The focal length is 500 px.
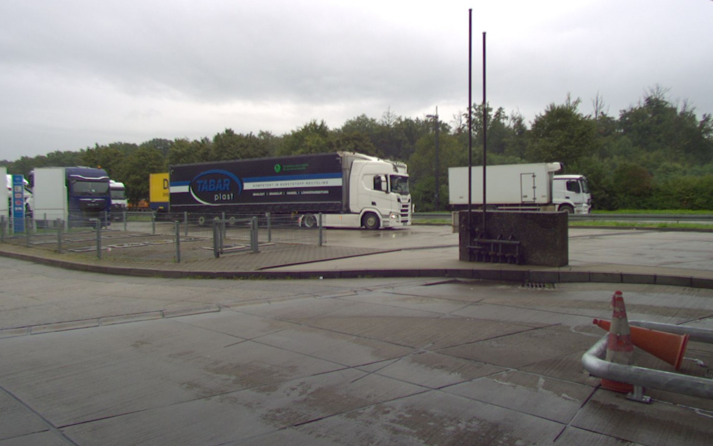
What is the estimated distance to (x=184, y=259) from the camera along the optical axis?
1173 centimetres

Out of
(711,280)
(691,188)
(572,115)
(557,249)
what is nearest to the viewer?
(711,280)

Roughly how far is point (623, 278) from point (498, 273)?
210cm

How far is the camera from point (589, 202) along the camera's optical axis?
34.1 m

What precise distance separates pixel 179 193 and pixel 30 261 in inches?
743

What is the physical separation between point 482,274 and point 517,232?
1.32 m

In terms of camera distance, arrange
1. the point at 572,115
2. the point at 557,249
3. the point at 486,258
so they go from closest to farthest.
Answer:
the point at 557,249
the point at 486,258
the point at 572,115

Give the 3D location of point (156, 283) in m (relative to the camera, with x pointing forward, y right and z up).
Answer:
(9.71, -3.88, -1.13)

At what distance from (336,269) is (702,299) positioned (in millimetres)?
6024

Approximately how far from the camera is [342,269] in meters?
9.82

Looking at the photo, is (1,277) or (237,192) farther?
(237,192)

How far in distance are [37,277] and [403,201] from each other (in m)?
18.5

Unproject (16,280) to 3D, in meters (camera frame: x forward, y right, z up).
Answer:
(10.19, -6.88, -1.13)

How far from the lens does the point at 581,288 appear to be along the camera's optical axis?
27.2ft

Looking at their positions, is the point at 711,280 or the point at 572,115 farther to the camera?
the point at 572,115

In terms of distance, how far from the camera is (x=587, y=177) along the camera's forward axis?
40.1m

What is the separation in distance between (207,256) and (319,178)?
49.0 ft

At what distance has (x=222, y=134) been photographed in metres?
66.0

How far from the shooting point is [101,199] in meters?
30.2

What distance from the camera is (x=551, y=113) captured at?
44.0 m

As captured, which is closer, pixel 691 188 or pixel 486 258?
pixel 486 258

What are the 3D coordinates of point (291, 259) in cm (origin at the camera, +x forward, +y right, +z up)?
(1176, -153, -83)

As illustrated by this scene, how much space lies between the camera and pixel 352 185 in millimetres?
25956
